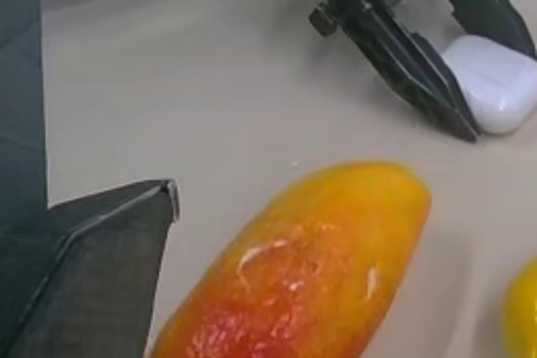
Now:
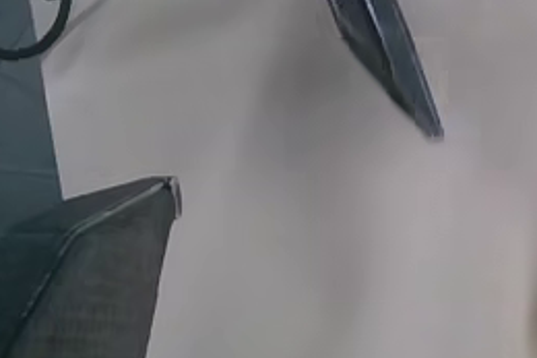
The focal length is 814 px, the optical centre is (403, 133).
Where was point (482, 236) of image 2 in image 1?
[441, 239]
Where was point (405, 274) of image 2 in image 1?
hidden
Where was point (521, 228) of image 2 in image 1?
[479, 235]
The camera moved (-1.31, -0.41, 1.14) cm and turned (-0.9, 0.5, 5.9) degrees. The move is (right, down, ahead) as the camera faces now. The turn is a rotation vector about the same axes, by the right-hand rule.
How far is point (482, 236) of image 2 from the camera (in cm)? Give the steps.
In image 1: (441, 239)
Lens distortion: small
Corrected for the turn = (441, 239) rotated by (0.9, -0.5, -5.9) degrees = (444, 222)
Disparity in x = 444 − 482 = -38 px
Pixels from centre = 444 − 403 = 41 px
Depth = (focal length × move right − pixels from centre × move ahead) / disparity = (814 × (-1.31) − 41 × 1.14) / (-38) = (-1066.34 − 46.74) / (-38) = -1113.08 / (-38) = 29.3 cm
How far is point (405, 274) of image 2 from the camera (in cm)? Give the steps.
In image 1: hidden, so can't triangulate
Depth by eye ≈ 28.0 cm
